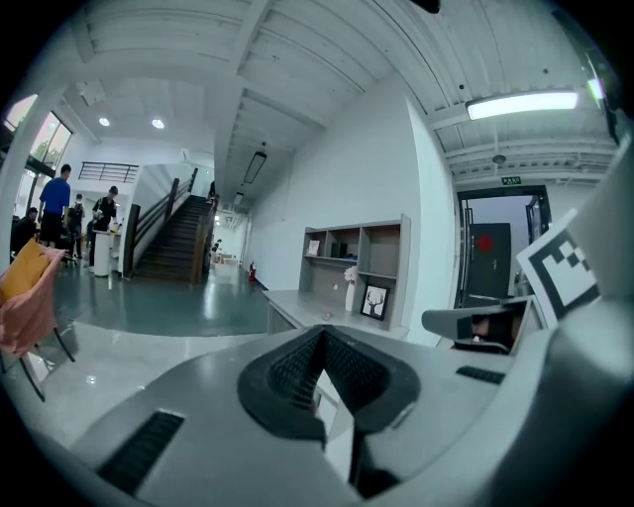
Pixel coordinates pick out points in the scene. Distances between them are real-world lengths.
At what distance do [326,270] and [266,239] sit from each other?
6.407 feet

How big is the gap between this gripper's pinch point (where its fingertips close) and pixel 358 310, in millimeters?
874

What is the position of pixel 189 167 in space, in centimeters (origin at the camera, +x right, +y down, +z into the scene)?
(-416.0, -273.7, 350.9)

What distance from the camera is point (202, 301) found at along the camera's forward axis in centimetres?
165.3

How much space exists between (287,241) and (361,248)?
1.365 m

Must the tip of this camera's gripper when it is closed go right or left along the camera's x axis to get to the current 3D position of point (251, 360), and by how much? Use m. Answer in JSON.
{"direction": "left", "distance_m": 0.040}

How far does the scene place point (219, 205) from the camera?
3.669 metres

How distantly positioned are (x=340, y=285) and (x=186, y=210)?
4774 millimetres

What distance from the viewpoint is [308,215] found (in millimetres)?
1664

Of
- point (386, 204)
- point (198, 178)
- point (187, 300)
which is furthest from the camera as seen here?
point (198, 178)

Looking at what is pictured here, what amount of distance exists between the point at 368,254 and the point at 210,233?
420.7 centimetres

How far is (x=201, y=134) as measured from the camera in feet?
6.876

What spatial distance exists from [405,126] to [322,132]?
4.144ft

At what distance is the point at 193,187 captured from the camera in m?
3.767

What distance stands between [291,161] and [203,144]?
7.498ft

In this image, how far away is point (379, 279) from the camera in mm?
878

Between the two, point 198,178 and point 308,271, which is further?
point 198,178

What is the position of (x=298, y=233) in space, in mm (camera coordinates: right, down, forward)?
(-256, -243, 1817)

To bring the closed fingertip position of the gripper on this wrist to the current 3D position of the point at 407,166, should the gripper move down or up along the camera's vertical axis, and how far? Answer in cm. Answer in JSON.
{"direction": "up", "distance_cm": 59.3}

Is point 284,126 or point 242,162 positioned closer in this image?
point 284,126

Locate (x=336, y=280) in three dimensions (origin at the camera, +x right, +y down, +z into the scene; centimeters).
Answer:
(13.5, 22.3, 117.5)

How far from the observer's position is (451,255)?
138.5 centimetres

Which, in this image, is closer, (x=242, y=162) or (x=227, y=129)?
(x=227, y=129)

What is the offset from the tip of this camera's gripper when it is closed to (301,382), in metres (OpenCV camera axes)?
(-0.019, 0.026, -0.036)

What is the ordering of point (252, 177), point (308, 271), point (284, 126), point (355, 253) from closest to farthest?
1. point (355, 253)
2. point (308, 271)
3. point (284, 126)
4. point (252, 177)

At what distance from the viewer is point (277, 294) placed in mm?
1144

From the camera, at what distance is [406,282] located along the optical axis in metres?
0.726
